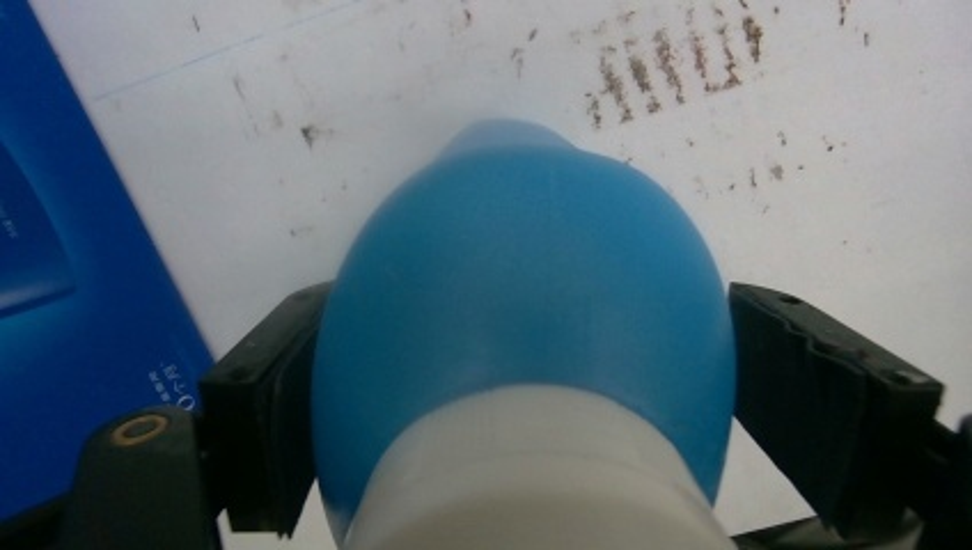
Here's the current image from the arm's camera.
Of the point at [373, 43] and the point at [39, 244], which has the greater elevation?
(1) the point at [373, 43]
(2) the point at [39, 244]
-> (2)
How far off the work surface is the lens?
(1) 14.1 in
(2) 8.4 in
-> (2)
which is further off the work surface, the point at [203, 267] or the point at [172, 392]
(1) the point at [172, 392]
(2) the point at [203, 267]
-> (1)
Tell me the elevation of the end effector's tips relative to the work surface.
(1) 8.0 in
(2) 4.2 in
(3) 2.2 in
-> (2)
